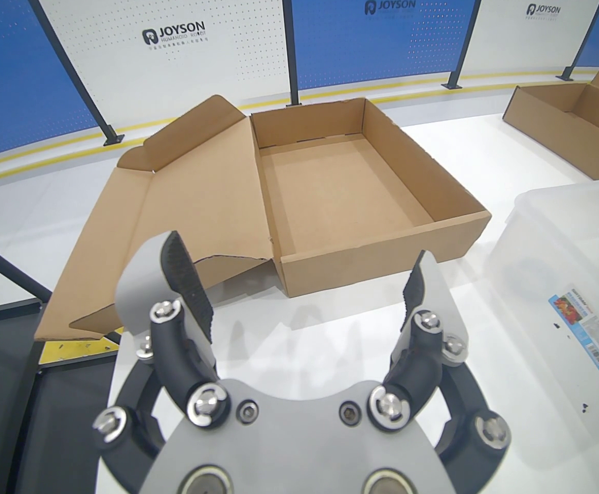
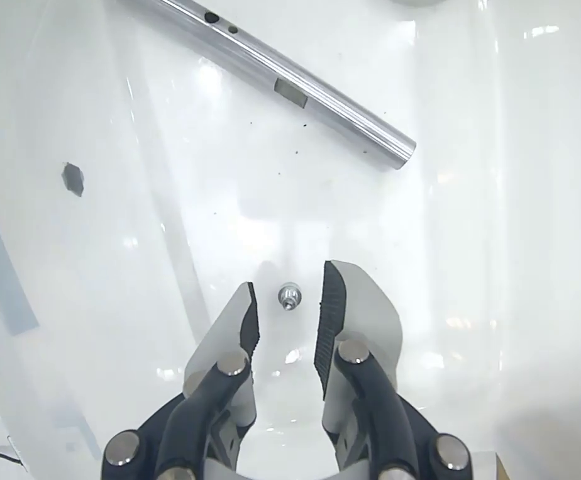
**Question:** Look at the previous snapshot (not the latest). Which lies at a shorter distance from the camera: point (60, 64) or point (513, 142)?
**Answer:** Point (513, 142)

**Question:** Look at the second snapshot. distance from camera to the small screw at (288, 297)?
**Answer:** 16.3 cm

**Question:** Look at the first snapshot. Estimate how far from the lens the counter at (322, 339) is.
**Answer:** 24.2 cm

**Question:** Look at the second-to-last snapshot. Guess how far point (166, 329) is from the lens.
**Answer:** 7.7 cm

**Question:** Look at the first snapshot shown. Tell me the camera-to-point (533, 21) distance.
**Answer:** 172.6 cm

